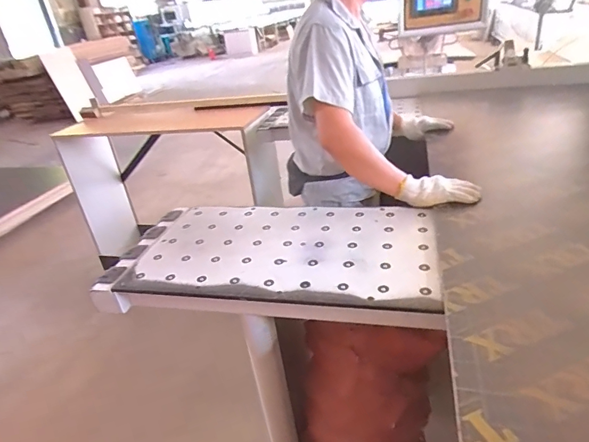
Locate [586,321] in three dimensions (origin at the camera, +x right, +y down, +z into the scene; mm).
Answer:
(471, 162, 658)

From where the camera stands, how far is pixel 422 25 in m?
2.140

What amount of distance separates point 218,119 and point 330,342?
189.0 centimetres

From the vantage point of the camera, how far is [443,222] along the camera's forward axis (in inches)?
38.44

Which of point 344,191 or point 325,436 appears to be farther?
point 344,191

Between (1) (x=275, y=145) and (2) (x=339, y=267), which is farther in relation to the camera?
(1) (x=275, y=145)

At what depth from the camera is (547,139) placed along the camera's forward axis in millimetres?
1496

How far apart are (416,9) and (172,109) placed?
59.32 inches

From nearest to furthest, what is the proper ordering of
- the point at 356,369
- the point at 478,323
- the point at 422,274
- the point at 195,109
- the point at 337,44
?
the point at 478,323 → the point at 422,274 → the point at 356,369 → the point at 337,44 → the point at 195,109

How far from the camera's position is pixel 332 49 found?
1086 millimetres

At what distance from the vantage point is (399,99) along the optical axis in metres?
2.012

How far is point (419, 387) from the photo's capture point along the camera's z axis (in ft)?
3.113

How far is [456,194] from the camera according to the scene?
102.1cm

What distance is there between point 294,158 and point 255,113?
1084 mm

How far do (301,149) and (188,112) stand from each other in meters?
1.399

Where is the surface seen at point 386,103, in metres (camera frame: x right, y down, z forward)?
(0.286, -0.365, 1.262)

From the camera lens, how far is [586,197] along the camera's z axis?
100.0cm

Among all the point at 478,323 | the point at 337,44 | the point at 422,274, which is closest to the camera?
the point at 478,323

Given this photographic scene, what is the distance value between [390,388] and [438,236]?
0.378 m

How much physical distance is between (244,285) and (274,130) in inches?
49.27

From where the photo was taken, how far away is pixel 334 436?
3.590ft

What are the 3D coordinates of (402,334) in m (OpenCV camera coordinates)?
(0.252, 0.264, 0.952)

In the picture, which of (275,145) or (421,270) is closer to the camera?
(421,270)
